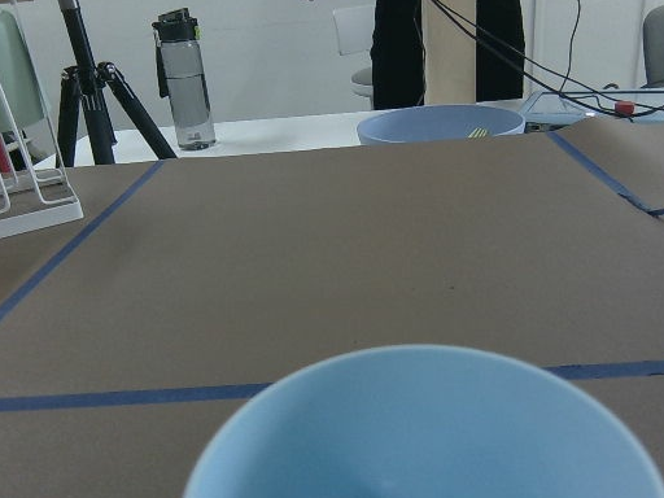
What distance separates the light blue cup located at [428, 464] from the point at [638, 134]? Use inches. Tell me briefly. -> Close to 21.3in.
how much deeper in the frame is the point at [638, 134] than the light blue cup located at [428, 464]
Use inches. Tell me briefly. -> About 17.3in.
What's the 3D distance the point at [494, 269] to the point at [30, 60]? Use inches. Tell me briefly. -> Best guess: 15.8in.
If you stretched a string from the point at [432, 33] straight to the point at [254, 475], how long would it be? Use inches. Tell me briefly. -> Around 43.9in.
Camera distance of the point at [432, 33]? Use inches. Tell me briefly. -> 44.2in, roughly.
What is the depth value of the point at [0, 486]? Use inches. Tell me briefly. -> Roughly 8.9in.
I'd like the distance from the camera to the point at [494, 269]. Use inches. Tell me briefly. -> Depth: 13.8in.
